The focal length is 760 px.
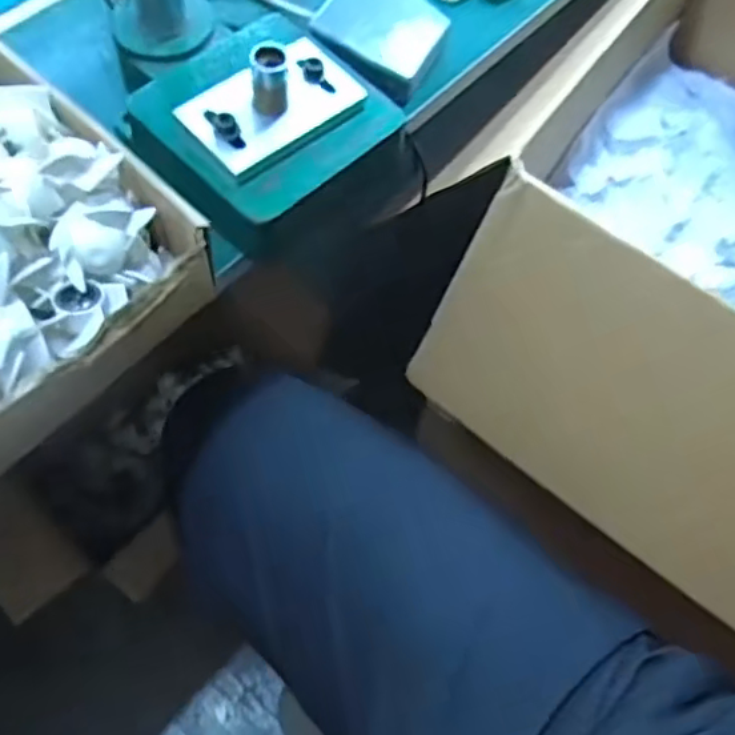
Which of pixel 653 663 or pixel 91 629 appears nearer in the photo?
pixel 653 663

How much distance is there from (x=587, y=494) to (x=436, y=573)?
0.491 ft

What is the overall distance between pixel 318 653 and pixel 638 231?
45.5 centimetres

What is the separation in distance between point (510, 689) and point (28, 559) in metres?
0.68

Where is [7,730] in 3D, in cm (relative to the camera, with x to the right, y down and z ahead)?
(-43.9, 44.3, 92.8)

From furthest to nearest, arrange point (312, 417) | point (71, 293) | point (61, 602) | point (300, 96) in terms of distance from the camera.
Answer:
point (61, 602) → point (312, 417) → point (300, 96) → point (71, 293)

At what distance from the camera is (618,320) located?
1.679 ft

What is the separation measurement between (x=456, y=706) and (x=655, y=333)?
0.881 feet

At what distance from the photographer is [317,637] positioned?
489 mm

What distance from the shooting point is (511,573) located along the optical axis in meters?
0.50

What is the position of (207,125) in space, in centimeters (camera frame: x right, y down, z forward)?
(-9.4, -14.2, 44.6)

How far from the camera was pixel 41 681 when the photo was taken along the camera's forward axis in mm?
933

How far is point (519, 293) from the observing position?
0.53 meters

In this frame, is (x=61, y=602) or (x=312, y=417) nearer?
(x=312, y=417)

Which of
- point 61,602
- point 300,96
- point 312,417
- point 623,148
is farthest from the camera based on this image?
point 61,602

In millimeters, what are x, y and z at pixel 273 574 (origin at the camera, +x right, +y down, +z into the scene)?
(-61, 134, 493)

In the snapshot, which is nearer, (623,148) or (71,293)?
(71,293)

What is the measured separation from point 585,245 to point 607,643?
25.6 cm

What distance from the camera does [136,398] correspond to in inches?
44.26

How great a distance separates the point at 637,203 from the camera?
27.08 inches

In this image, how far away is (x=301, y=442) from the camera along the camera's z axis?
1.640ft

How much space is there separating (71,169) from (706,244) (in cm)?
54.4

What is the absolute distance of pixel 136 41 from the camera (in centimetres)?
49.2
